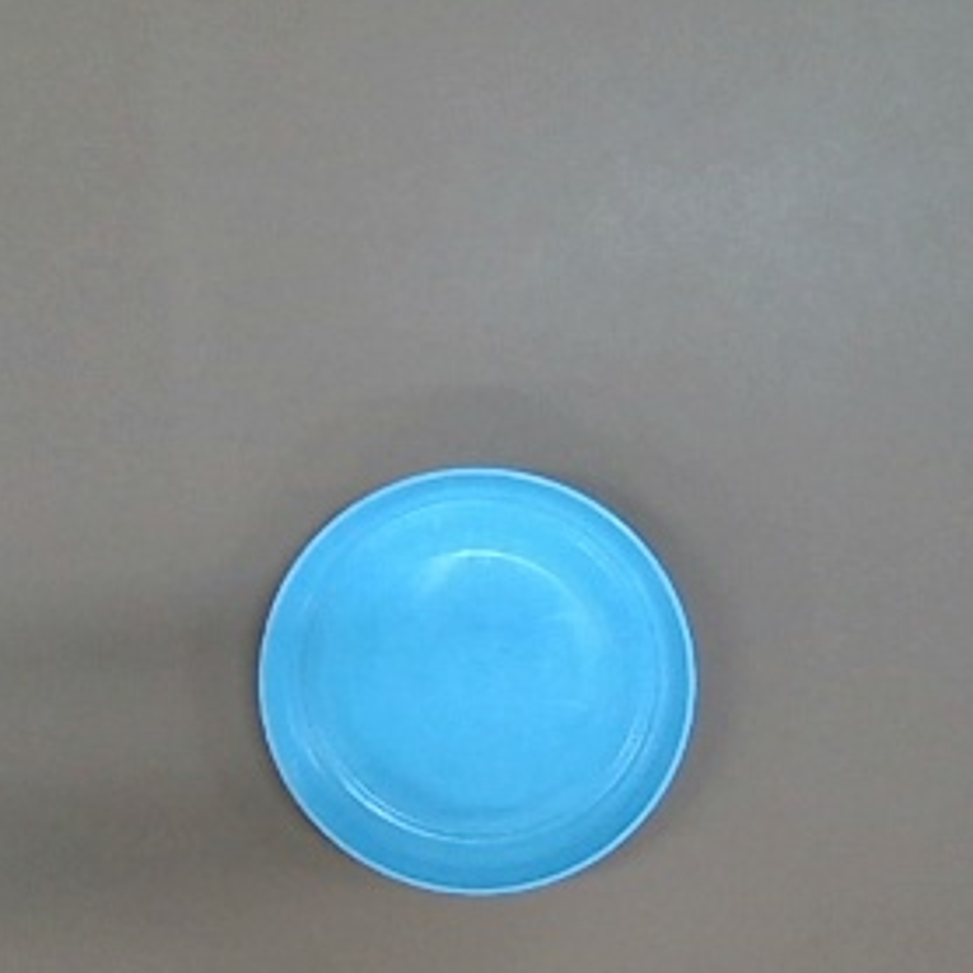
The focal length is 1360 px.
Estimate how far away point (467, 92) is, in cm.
59.1
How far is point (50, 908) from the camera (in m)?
0.664
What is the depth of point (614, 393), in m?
0.611
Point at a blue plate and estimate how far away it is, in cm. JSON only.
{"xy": [474, 645], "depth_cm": 62.7}
